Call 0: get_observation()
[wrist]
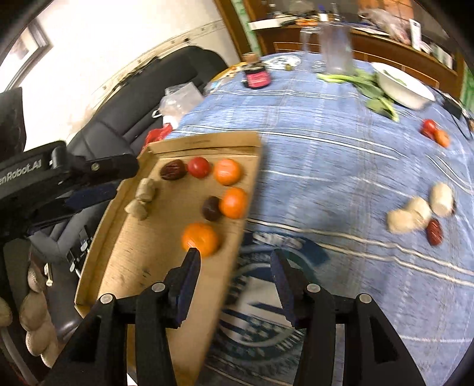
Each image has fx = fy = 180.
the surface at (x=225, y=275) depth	14 centimeters
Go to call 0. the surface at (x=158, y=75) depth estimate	84 centimeters
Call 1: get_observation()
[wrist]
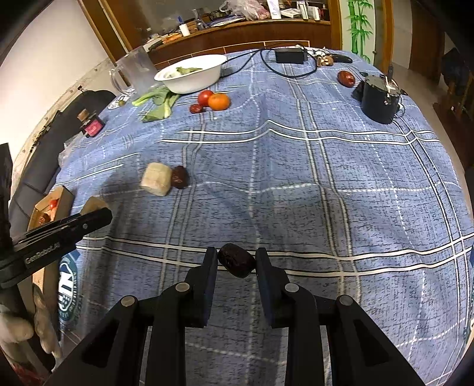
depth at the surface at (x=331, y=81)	24 centimeters
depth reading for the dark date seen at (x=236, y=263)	11 centimeters
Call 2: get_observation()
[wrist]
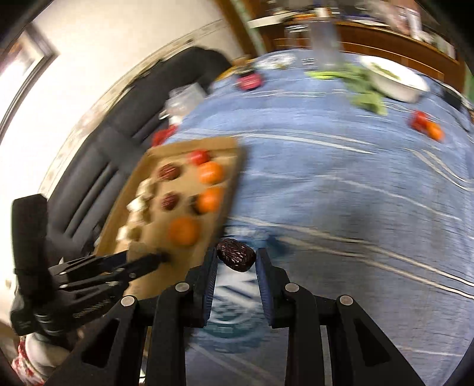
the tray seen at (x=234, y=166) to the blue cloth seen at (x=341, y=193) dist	14 centimeters
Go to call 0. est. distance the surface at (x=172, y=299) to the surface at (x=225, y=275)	8 centimeters
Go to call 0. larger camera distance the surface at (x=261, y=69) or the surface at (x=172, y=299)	The surface at (x=261, y=69)
